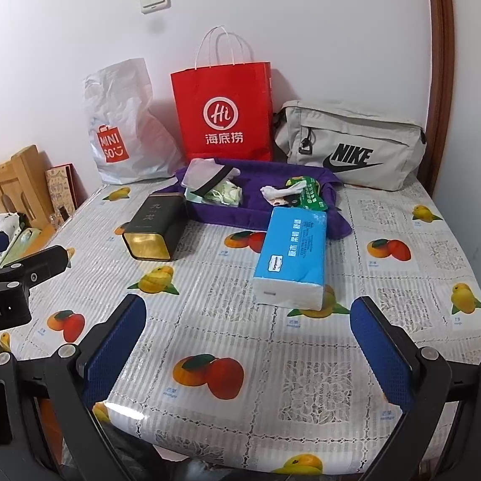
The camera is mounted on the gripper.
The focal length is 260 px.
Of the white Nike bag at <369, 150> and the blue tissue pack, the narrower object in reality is the blue tissue pack.
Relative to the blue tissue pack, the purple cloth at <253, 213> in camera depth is farther.
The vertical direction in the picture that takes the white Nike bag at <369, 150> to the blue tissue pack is down.
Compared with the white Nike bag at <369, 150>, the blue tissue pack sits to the left in the photo.
